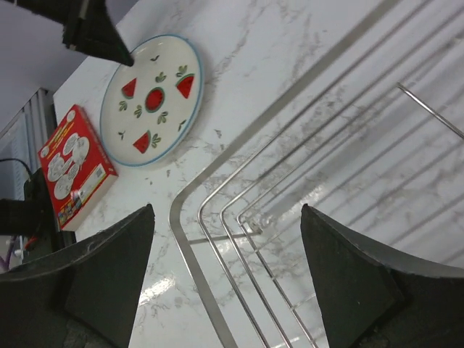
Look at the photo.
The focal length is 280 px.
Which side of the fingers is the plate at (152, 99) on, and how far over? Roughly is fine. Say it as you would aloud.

Left by eleven centimetres.

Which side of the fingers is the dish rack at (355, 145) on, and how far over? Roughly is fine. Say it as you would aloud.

Right by twelve centimetres.

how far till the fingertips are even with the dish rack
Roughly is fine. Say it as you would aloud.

Twelve centimetres.

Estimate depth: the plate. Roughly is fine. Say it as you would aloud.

Forty-three centimetres.

